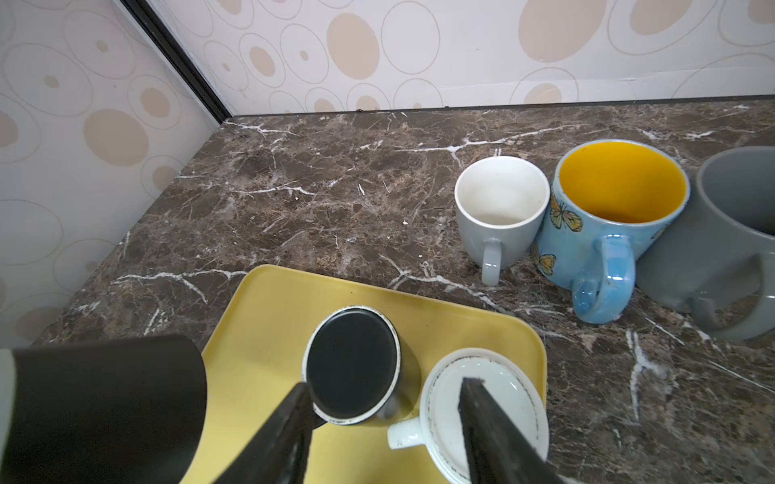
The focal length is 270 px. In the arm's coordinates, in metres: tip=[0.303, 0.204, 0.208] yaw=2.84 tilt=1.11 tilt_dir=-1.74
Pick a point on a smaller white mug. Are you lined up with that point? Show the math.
Smaller white mug: at (444, 402)
Spot straight below the gripper: (427, 419)
Error right in the image ≈ 0.013 m
Error up in the image ≈ 0.009 m
Image right, in the arm's axes = (cos(yaw), sin(yaw)) = (cos(2.84), sin(2.84)) = (-0.955, 0.297)
Image up, in the arm's axes = (-sin(yaw), cos(yaw)) = (-0.297, -0.955)
Move = error right · image right + error up · image up = 0.013 · (-0.955, 0.297) + 0.009 · (-0.297, -0.955) = (-0.015, -0.005) m
Target = tip + move = (0.303, 0.204) + (-0.015, -0.005) = (0.288, 0.199) m
Distance to move = √((-0.015)² + (-0.005)²) = 0.016 m
Lined up (within 0.02 m)? 0.016 < 0.02, so yes
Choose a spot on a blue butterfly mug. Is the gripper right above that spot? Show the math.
Blue butterfly mug: at (603, 234)
Spot straight below the gripper: (427, 419)
Error right in the image ≈ 0.143 m
Error up in the image ≈ 0.104 m
Image right, in the arm's axes = (cos(yaw), sin(yaw)) = (cos(2.84), sin(2.84)) = (-0.955, 0.297)
Image up, in the arm's axes = (-sin(yaw), cos(yaw)) = (-0.297, -0.955)
Move = error right · image right + error up · image up = 0.143 · (-0.955, 0.297) + 0.104 · (-0.297, -0.955) = (-0.167, -0.057) m
Target = tip + move = (0.303, 0.204) + (-0.167, -0.057) = (0.136, 0.147) m
Distance to move = √((-0.167)² + (-0.057)²) = 0.176 m
Lined up (within 0.02 m)? 0.176 ≥ 0.02, so no
